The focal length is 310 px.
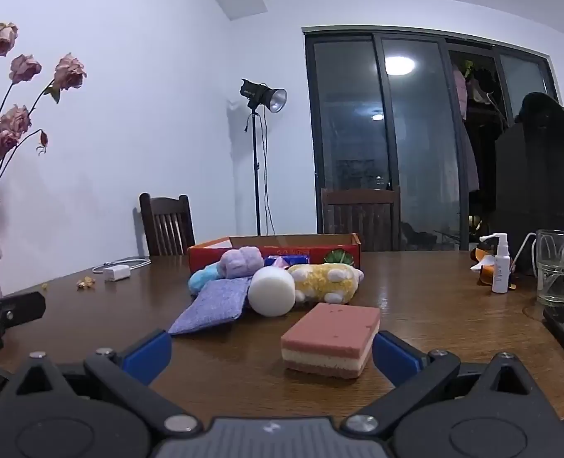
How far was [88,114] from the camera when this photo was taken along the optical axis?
0.830 m

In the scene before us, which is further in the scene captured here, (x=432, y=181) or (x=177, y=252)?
(x=432, y=181)

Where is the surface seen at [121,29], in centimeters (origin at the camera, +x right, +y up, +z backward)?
(-63.0, 82.7, -92.8)

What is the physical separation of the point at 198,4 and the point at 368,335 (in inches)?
86.14

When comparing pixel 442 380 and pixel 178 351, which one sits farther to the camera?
pixel 178 351

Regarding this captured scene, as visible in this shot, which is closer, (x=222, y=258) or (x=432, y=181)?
(x=222, y=258)

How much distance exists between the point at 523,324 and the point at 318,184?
2.063 metres

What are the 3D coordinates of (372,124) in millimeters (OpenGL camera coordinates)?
(697, 821, -2232)

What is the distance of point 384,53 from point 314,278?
95.30 inches

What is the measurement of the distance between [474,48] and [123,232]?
9.593 feet

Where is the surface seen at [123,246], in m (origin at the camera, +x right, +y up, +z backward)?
(-0.586, -0.053, -1.041)

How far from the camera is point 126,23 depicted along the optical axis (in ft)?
3.134

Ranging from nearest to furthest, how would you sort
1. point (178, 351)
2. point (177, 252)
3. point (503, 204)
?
point (178, 351)
point (503, 204)
point (177, 252)

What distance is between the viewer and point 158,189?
4.212 ft

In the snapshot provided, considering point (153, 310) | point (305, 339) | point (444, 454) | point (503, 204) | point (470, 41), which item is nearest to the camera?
point (444, 454)

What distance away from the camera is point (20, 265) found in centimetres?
57.8

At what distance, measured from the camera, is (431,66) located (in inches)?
81.48

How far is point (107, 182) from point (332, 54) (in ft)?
6.788

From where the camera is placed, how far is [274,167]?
2.251 m

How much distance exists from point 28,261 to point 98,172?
1.326 feet

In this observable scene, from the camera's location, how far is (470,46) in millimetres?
1967

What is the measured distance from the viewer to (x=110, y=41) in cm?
88.3

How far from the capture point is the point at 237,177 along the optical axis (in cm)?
229.2
